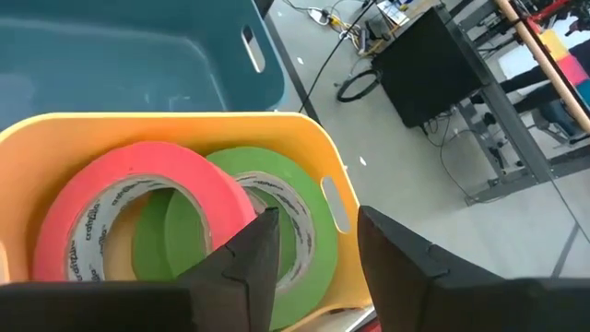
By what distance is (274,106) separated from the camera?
0.759 feet

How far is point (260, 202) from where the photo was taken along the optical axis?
0.774 ft

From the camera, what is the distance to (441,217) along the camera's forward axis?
1.948m

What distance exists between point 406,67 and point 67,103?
211.7cm

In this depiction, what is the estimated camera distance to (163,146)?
161 mm

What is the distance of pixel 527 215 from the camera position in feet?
9.020

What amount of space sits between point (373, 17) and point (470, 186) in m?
1.566

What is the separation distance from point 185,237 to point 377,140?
1818mm

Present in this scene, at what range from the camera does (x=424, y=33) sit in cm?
186.5

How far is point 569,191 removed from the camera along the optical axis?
3.280 metres

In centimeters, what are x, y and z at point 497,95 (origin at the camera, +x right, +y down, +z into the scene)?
(131.3, -46.8, 191.3)

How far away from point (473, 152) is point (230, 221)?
292.5 centimetres

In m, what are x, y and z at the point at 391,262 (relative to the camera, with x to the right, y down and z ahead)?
(0.026, 0.024, 0.078)

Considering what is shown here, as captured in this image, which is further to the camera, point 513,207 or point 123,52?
point 513,207

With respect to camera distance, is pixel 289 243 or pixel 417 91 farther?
pixel 417 91

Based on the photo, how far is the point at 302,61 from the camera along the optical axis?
177.6 centimetres

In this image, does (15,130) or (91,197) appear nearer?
(15,130)

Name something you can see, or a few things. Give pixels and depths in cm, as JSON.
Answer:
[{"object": "green tape", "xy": [309, 217], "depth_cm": 22.3}, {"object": "pink roll", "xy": [138, 193], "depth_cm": 17.7}, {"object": "yellow bin", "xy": [166, 120], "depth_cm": 16.9}]
